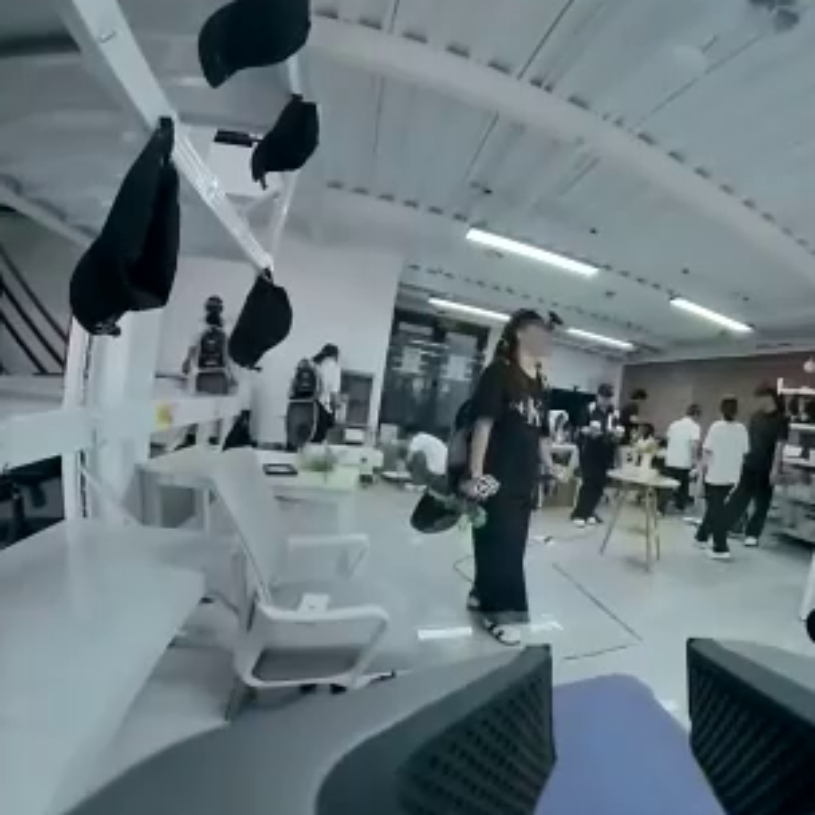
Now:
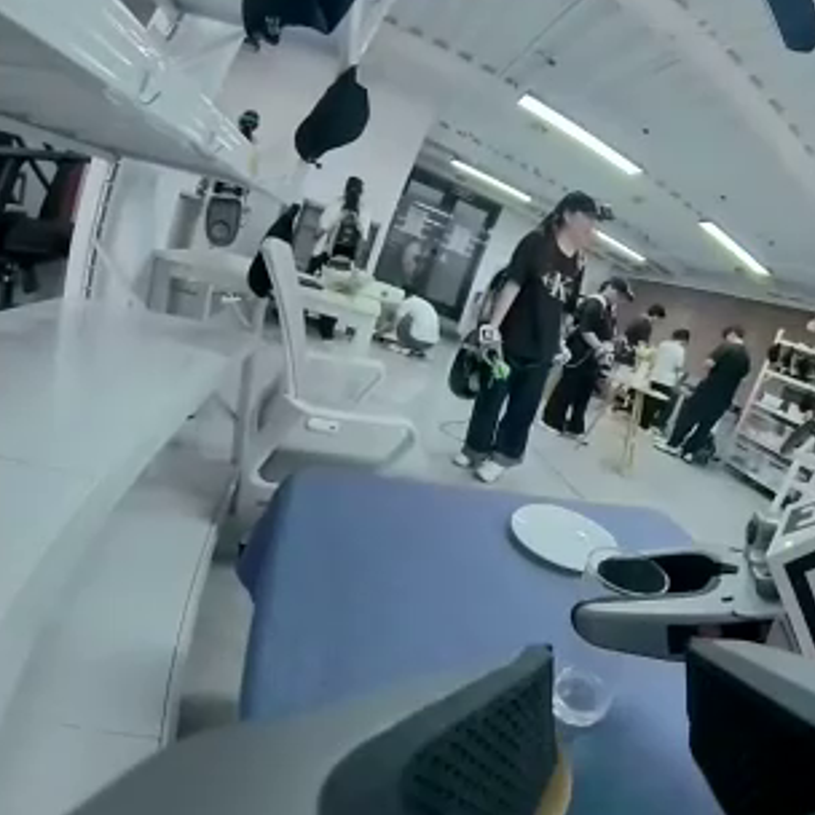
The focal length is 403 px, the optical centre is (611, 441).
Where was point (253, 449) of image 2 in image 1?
[245, 651]
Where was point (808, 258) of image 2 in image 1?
[784, 304]
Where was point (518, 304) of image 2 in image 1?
[495, 438]
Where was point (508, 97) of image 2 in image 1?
[459, 232]
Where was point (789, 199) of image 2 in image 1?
[747, 254]
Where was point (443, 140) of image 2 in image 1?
[416, 281]
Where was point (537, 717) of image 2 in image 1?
on the gripper
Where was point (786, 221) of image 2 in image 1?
[752, 275]
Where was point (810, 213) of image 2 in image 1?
[772, 261]
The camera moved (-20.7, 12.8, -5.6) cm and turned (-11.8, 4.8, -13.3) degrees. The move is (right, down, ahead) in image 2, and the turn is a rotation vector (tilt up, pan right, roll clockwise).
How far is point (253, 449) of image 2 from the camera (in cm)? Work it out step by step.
Match in image 1: (245, 651)
Lens distortion: too large to triangulate
Estimated depth ≈ 74.0 cm
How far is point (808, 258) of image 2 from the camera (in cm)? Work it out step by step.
Match in image 1: (784, 304)
Lens distortion: too large to triangulate
Estimated depth ≈ 421.2 cm
